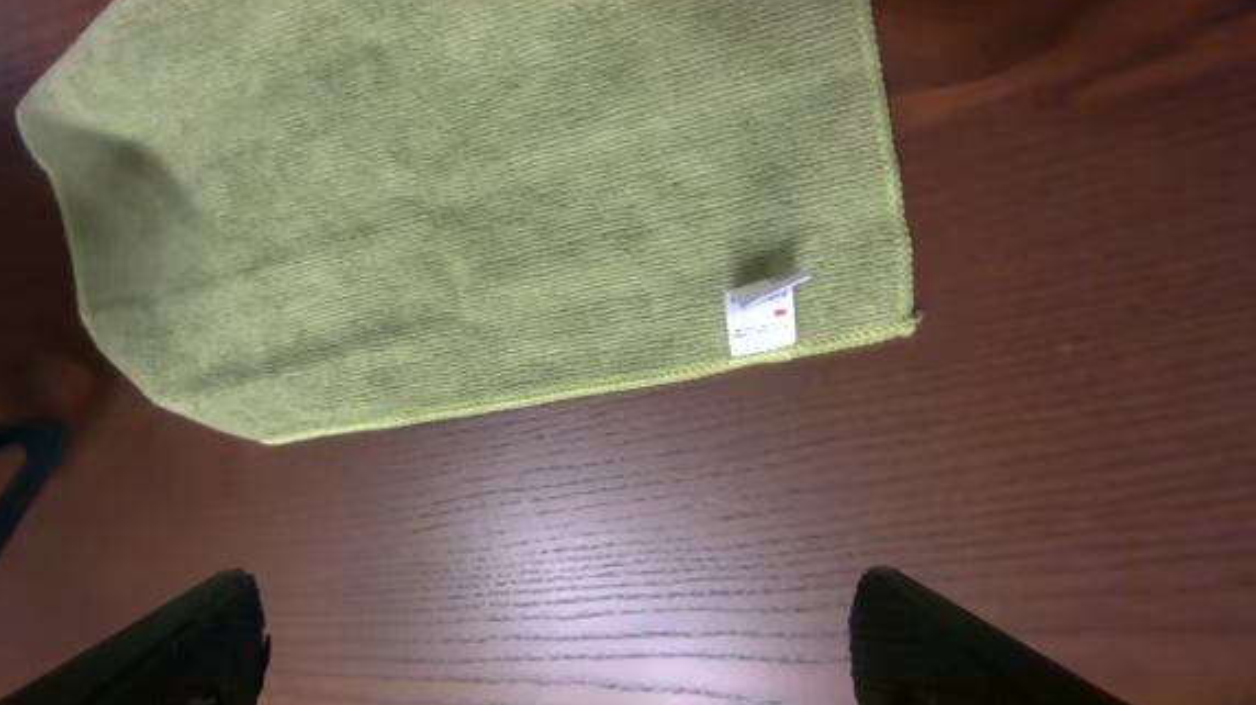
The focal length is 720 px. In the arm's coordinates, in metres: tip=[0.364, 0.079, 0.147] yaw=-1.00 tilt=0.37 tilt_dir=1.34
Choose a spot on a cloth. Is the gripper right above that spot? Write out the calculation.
Cloth: at (429, 185)
Where the gripper would land: (670, 395)
Gap right in the picture ≈ -0.088 m
Gap up in the picture ≈ 0.072 m
Picture right, in the arm's axes = (cos(yaw), sin(yaw)) = (cos(-1.00), sin(-1.00)) = (0.540, -0.841)
Picture up, in the arm's axes = (-sin(yaw), cos(yaw)) = (0.841, 0.540)
Move = gap right × picture right + gap up × picture up = -0.088 × (0.540, -0.841) + 0.072 × (0.841, 0.540) = (0.013, 0.113) m
Target = tip + move = (0.364, 0.079) + (0.013, 0.113) = (0.377, 0.192) m
Distance to move = √(0.013² + 0.113²) = 0.114 m
Lined up (within 0.02 m)? 0.114 ≥ 0.02, so no
